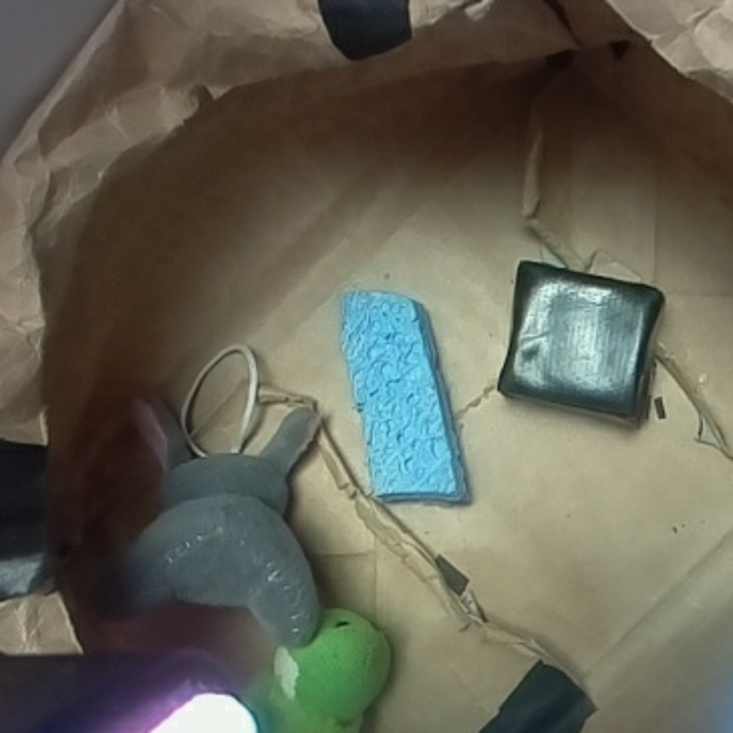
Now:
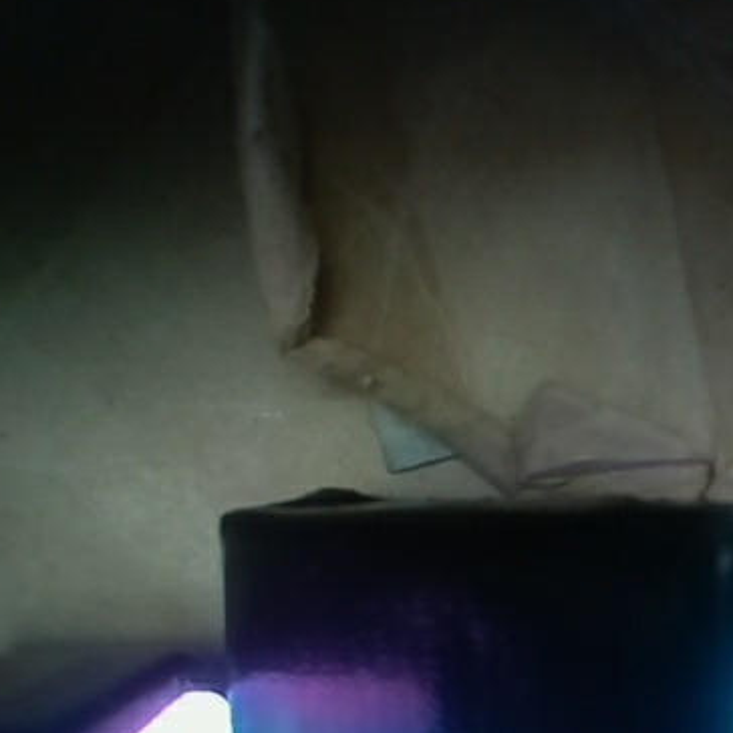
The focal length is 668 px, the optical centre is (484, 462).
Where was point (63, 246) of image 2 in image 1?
[455, 176]
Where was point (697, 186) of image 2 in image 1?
[667, 193]
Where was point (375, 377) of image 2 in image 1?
[544, 238]
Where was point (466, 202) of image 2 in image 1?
[586, 186]
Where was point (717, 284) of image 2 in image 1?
[665, 229]
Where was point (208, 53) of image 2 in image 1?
[513, 120]
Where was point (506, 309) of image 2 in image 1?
[591, 224]
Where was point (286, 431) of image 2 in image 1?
[513, 249]
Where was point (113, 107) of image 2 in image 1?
[479, 133]
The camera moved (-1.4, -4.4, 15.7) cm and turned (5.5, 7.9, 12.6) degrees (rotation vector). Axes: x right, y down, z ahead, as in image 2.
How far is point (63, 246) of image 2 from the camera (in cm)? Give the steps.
Same point in image 1: (455, 176)
Lens distortion: too large to triangulate
Depth by eye ≈ 6.9 cm
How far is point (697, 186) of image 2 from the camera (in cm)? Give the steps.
Same point in image 1: (667, 193)
Lens distortion: small
With the camera's turn undone = (667, 193) rotated by (-5.5, -7.9, -12.6) degrees = (515, 248)
Parallax in x = 515 - 697 = -182 px
Pixels from centre = 515 - 484 = 31 px
Depth = (focal length × move right - pixels from centre × move ahead) / parallax = (668 × (-1.4) - 31 × 15.7) / (-182) = (-935.2 - 486.7) / (-182) = -1421.9 / (-182) = 7.8 cm
